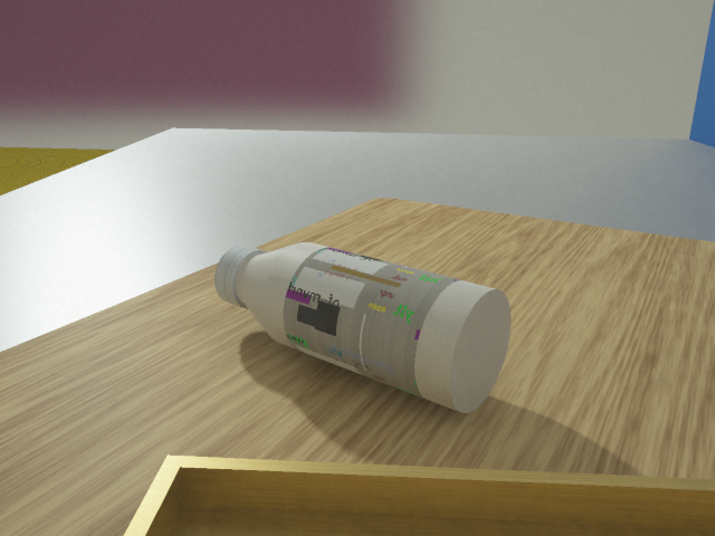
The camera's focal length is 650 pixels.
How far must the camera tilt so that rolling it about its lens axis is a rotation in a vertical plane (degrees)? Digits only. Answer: 19
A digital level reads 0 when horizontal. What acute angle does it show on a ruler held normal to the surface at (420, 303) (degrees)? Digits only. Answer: 53
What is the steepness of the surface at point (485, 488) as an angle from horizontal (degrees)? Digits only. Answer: 90
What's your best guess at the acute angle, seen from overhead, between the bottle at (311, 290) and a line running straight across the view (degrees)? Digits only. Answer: 38
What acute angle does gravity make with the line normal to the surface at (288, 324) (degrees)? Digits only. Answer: 83
